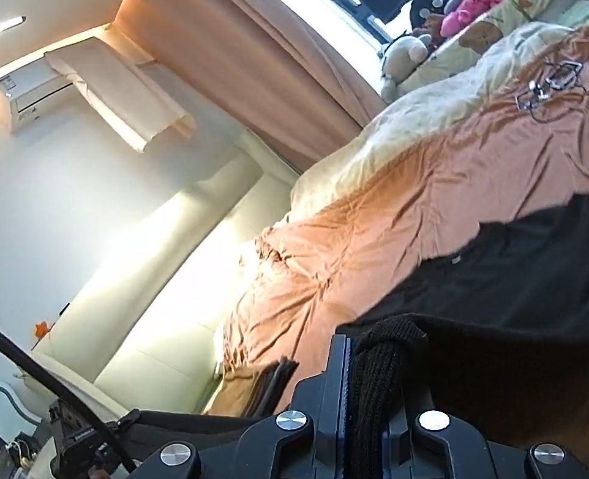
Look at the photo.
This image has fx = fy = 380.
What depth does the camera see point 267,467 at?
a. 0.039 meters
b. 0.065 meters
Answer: b
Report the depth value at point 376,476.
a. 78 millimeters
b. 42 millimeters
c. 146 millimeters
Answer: a
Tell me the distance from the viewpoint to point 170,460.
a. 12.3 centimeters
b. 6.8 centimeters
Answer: b
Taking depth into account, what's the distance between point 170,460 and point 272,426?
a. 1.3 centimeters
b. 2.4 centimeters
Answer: b
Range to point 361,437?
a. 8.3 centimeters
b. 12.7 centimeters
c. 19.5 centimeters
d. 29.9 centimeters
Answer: a
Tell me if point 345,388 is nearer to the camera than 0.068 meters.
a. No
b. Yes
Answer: a
